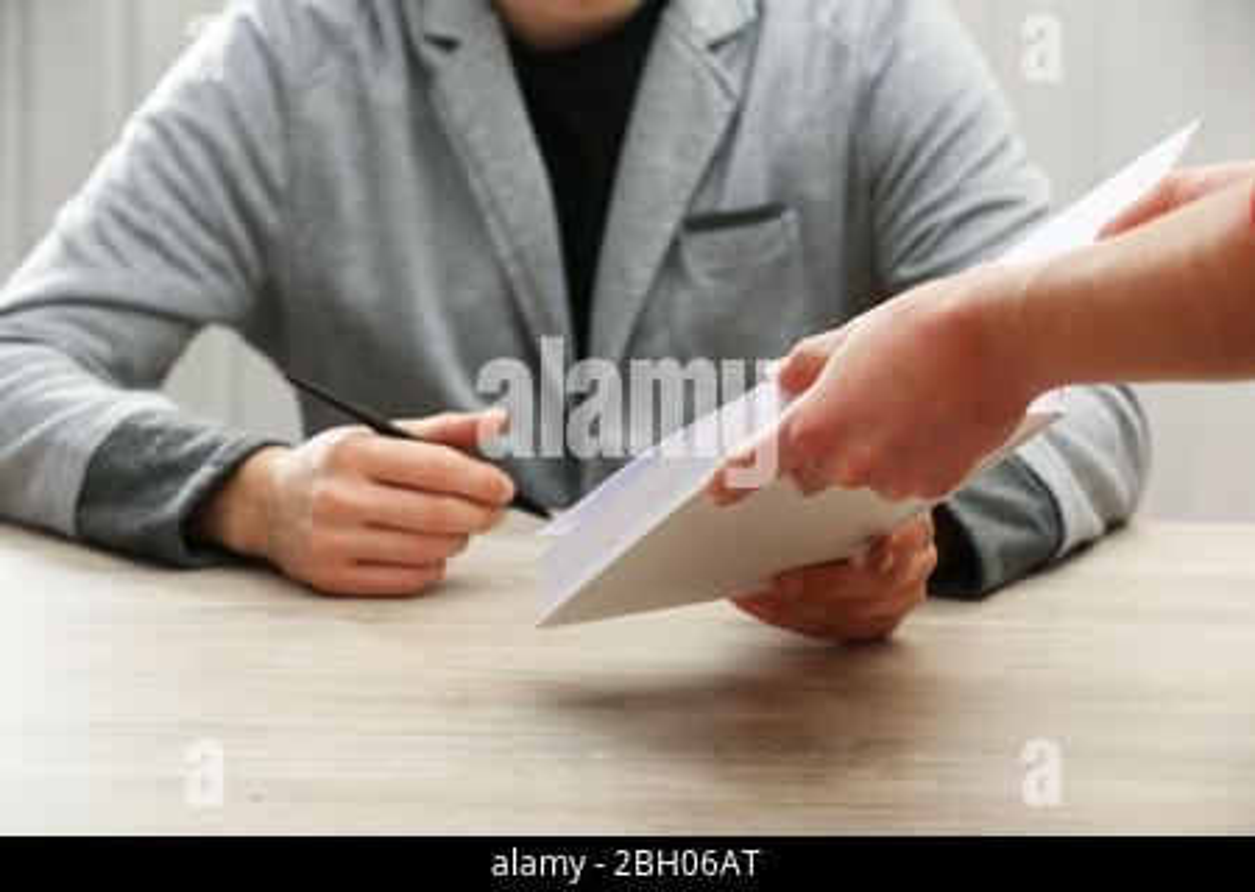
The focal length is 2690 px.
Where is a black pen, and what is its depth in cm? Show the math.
Location: (394, 433)
Opposite edges: (285, 374), (548, 517)
Size in the image = sqrt((548 - 285)**2 + (517 - 374)**2) = 299 px
True size ~ 13.4 cm
Depth = focal length * true size / size in the image = 2690 * 13.4 / 299 = 120.6 cm
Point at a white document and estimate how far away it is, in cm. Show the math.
Location: (768, 528)
Opposite edges: (539, 623), (1192, 132)
Size in the image = sqrt((1192 - 539)**2 + (623 - 132)**2) = 817 px
True size ~ 30.1 cm
Depth = focal length * true size / size in the image = 2690 * 30.1 / 817 = 99.1 cm
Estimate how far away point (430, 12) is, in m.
1.572
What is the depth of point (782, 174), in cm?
158.4
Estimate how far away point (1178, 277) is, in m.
0.811
